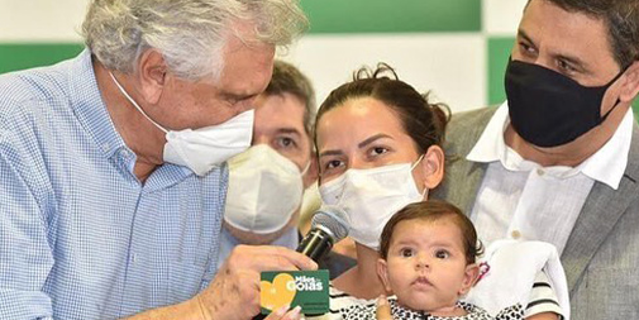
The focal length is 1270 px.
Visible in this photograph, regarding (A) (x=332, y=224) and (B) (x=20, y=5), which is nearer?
(A) (x=332, y=224)

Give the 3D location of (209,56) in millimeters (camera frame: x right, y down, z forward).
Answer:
(-227, -214, 2636)

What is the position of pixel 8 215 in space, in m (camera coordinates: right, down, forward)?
(-0.59, 0.11, 2.44)

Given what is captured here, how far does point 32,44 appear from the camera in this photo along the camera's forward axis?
444cm

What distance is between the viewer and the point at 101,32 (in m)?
2.70

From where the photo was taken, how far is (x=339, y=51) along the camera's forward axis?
14.3 feet

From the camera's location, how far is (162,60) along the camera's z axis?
266 centimetres

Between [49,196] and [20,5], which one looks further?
[20,5]

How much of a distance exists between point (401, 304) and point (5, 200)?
86 centimetres

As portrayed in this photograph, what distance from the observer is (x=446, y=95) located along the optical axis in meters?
4.31

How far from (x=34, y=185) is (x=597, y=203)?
1.39 metres

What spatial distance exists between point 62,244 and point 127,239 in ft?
0.58

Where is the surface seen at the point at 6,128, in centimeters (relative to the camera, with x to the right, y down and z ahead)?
(-61, -6, 250)

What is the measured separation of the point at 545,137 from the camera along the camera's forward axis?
3.14m

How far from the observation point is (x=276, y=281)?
8.06 ft

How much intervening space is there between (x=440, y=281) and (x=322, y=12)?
1891 millimetres

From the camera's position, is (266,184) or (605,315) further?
(266,184)

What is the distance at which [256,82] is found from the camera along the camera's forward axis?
2.69 meters

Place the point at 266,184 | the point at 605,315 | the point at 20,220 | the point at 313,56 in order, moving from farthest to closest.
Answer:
the point at 313,56 > the point at 266,184 > the point at 605,315 > the point at 20,220

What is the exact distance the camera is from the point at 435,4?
14.2 ft

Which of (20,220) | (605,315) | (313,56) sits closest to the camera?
(20,220)

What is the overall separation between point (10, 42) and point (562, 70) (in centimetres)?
214

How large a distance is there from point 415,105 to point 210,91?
24.5 inches
